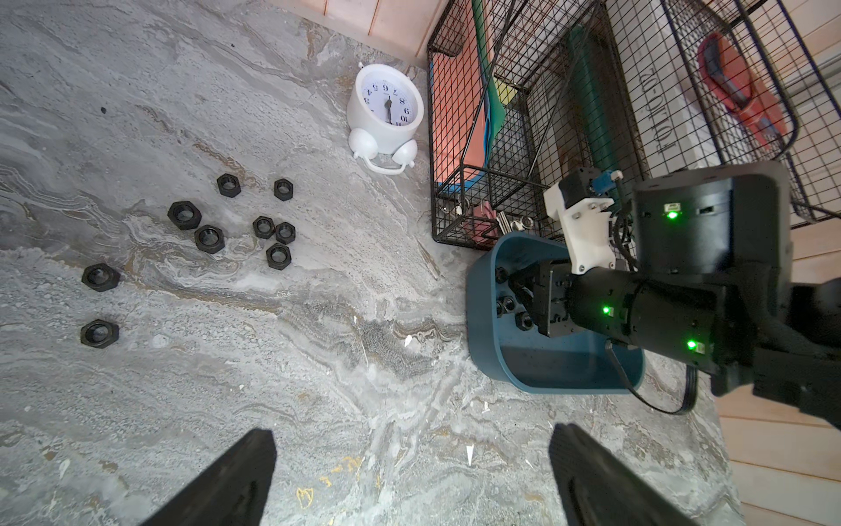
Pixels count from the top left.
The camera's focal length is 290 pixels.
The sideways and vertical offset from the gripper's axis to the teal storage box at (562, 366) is 0.200 metres to the right and 0.198 metres down.
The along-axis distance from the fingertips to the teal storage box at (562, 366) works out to 0.233 metres.
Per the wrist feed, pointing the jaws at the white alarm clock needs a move up.
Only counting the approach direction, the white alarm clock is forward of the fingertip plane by 0.330 metres.
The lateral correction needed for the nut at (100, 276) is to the left.
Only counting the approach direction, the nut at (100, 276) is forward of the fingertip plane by 0.137 metres.
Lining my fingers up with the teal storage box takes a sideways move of 0.200 metres to the right.
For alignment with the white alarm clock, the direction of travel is left.
